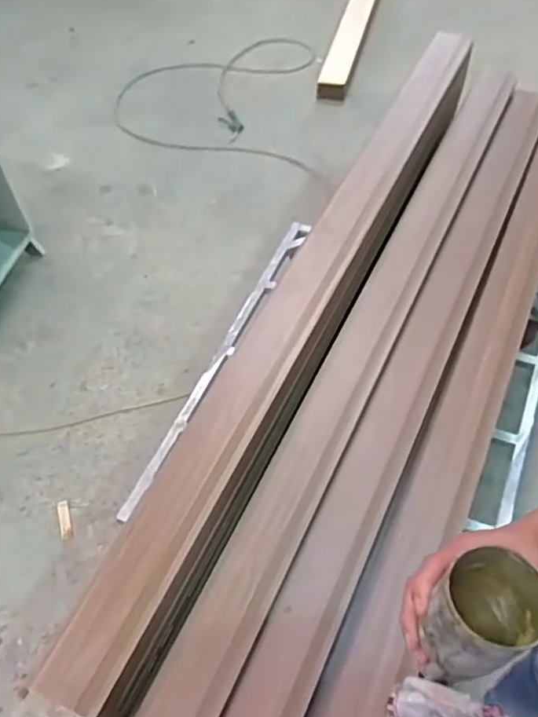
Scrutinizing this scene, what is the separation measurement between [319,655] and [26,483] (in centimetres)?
104.4

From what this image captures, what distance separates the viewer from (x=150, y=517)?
1.040m

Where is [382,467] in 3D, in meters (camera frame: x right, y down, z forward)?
(0.234, 0.232, 1.236)

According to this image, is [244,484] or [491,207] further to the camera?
[491,207]

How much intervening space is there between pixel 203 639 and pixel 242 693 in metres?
0.115

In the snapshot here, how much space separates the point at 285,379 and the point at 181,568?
0.456 m

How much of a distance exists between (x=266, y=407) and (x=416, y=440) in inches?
14.01

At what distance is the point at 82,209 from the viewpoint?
2.449 m

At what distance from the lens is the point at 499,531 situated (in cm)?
51.0

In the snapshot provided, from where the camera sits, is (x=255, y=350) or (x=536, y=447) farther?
(x=536, y=447)

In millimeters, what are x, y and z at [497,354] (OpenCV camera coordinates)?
(556, 1, 1494)

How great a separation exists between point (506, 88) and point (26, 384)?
1782 millimetres

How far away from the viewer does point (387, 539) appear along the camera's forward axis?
1185 mm

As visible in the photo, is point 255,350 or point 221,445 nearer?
point 221,445

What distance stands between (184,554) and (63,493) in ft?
2.636

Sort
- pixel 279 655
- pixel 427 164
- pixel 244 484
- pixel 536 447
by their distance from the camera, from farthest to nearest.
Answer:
pixel 427 164
pixel 536 447
pixel 244 484
pixel 279 655

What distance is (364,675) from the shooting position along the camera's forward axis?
3.365 ft

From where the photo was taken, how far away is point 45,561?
1.577 m

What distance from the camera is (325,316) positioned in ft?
4.546

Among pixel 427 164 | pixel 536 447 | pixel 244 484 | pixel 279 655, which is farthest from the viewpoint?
pixel 427 164

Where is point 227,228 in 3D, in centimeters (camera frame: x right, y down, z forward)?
(-16.8, -50.0, 258.7)

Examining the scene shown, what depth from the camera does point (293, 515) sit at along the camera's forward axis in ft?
3.777

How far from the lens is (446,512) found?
1.261 meters
